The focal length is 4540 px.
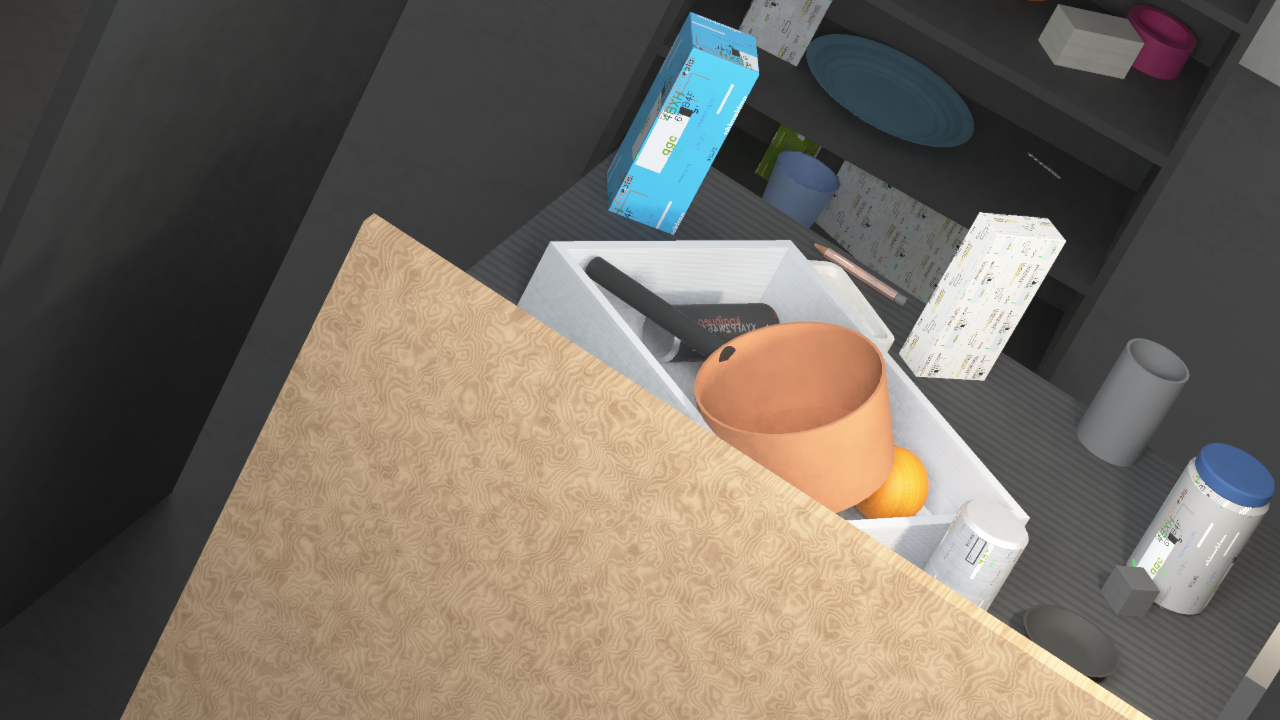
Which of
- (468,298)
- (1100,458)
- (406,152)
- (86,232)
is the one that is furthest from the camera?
(406,152)

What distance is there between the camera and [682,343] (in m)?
4.147

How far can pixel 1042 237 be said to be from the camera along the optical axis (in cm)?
431.7

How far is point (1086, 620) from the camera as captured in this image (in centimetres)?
410.2

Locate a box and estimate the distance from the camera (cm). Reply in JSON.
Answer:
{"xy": [682, 123], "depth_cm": 431.7}

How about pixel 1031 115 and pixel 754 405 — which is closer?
pixel 754 405

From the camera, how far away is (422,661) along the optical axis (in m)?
3.869

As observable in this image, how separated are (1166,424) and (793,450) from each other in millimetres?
2186

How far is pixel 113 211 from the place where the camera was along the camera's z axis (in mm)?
4103

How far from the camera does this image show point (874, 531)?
3.963m

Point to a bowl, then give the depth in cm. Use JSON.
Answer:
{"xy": [1072, 640], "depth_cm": 409.3}

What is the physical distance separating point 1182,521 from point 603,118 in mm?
2018

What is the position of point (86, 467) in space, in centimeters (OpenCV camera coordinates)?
(-55.4, 10.8, 454.7)

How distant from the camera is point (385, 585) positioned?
385.6cm

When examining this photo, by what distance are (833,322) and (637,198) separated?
243mm

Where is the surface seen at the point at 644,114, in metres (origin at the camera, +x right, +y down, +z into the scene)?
(0.004, -0.236, 4.363)

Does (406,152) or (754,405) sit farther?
(406,152)

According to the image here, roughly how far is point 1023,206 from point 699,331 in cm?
186.2

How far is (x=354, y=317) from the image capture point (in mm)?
3774
